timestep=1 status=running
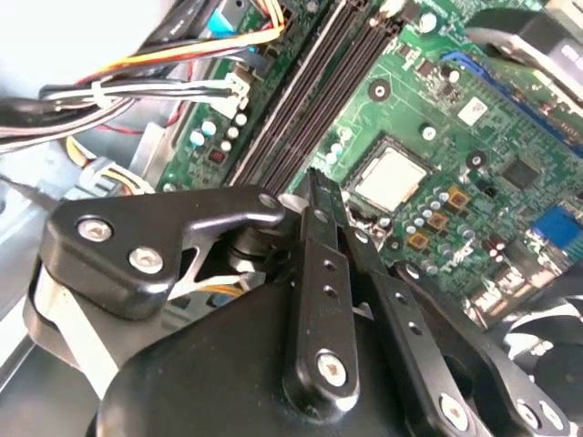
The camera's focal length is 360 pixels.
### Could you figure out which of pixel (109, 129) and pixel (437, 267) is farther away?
pixel (437, 267)

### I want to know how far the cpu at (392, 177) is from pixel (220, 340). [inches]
6.7 in

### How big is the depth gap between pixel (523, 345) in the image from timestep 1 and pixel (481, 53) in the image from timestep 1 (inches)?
1.5 in

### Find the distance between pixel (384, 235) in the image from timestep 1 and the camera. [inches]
9.4 in

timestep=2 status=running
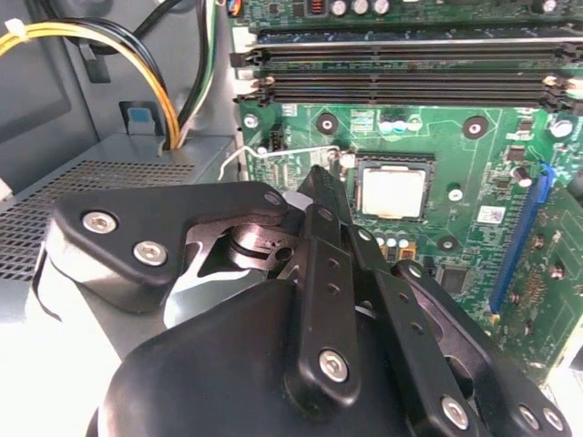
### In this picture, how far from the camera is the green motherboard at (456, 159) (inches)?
7.6 in

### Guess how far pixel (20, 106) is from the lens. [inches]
7.4 in

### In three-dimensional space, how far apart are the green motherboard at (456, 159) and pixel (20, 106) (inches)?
9.2 in

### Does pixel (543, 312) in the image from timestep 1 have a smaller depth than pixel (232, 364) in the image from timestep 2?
nope

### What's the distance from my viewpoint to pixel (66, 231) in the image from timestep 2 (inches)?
2.7 in

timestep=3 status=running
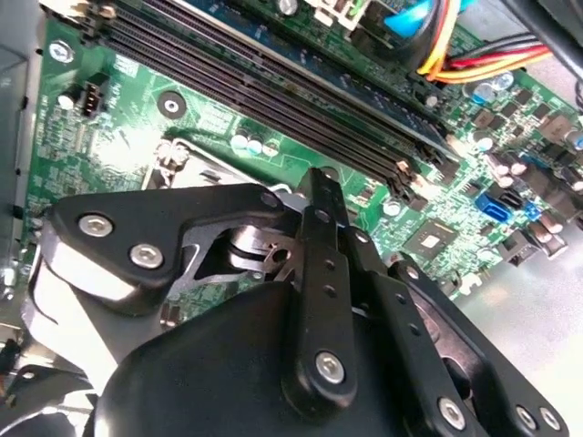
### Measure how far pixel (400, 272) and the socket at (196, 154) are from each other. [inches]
3.9 in

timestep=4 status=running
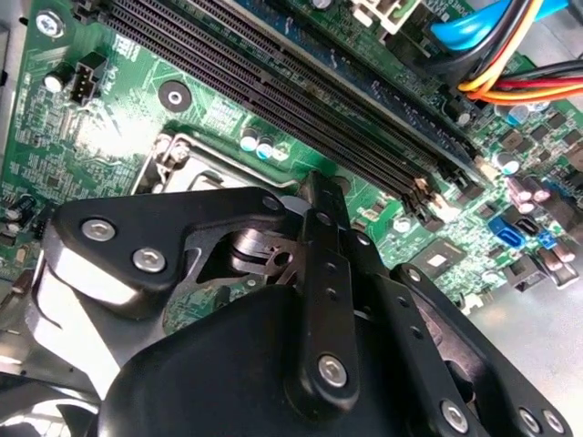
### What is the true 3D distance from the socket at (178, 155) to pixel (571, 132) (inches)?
6.2 in

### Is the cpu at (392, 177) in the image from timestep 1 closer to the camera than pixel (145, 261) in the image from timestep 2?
nope

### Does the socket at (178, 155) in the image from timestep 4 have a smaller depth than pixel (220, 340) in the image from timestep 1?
nope

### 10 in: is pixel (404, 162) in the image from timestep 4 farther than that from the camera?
nope

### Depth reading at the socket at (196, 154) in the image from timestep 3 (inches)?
6.3 in

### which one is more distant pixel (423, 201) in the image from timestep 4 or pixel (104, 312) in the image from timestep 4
pixel (423, 201) in the image from timestep 4

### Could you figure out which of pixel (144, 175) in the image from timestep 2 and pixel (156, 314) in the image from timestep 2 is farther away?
pixel (144, 175) in the image from timestep 2

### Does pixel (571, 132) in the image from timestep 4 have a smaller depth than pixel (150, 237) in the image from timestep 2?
nope

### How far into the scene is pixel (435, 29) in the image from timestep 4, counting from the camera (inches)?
3.8 in

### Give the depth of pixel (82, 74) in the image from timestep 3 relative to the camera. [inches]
5.6 in

